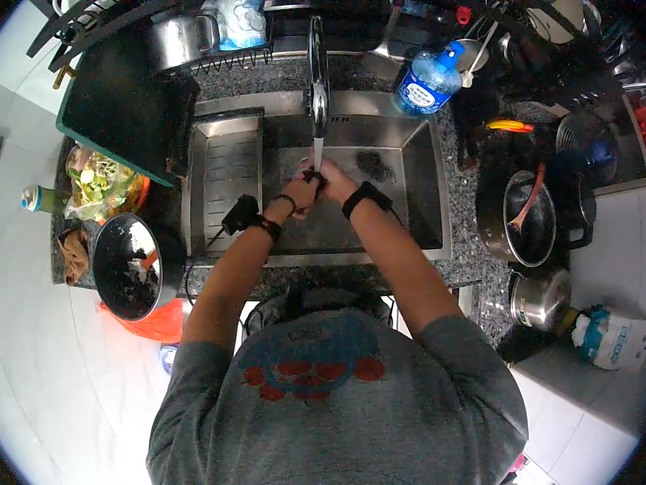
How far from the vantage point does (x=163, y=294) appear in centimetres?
48.7

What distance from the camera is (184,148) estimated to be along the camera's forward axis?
1.750ft

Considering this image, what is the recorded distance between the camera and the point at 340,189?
1.561 ft

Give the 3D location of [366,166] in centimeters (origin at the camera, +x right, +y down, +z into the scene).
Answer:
(13.8, -23.7, 74.2)

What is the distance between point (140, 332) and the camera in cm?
76.0

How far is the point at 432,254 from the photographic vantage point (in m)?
0.575

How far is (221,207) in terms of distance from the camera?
0.590 metres

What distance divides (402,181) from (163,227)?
2.261ft

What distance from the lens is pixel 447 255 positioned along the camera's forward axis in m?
0.570

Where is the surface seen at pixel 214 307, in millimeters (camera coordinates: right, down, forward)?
(-129, 79, 270)

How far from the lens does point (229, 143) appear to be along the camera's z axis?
59.1 cm

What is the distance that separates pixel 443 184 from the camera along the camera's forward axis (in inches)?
22.50

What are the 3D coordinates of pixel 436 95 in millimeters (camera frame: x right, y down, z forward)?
(259, -328, 445)
